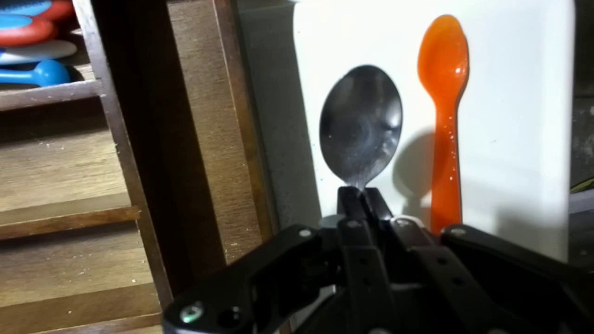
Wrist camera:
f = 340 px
How far into the scene is the white table at (x=510, y=120), counting from the camera?
=> 9.8 inches
What distance is there between the dark metal spoon at (x=361, y=123) and the point at (x=407, y=312)?
=> 3.5 inches
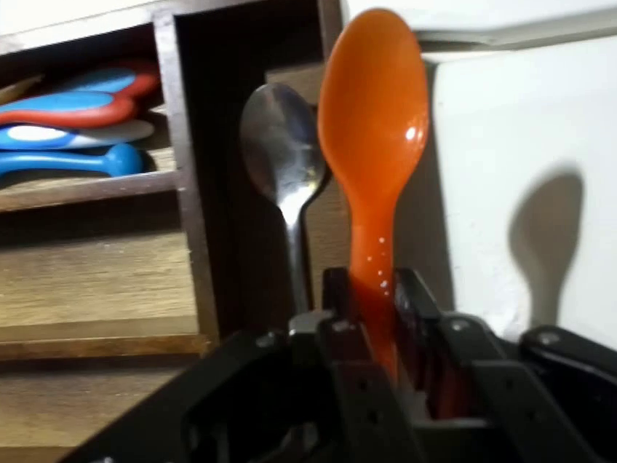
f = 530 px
How far into the scene is the brown wooden tray at (x=190, y=222), counting from the camera?
=> 8.9 inches
What distance is there between the point at (x=183, y=169) and the point at (x=257, y=67)?
=> 2.8 inches
